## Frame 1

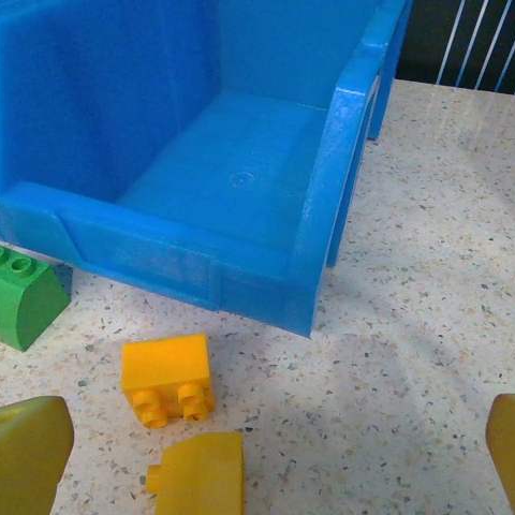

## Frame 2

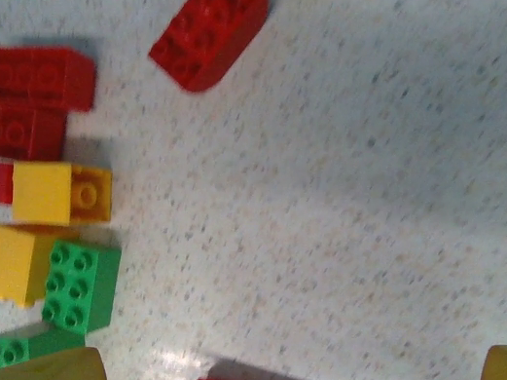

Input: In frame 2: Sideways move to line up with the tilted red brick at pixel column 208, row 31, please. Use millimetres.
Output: 41 millimeters to the left
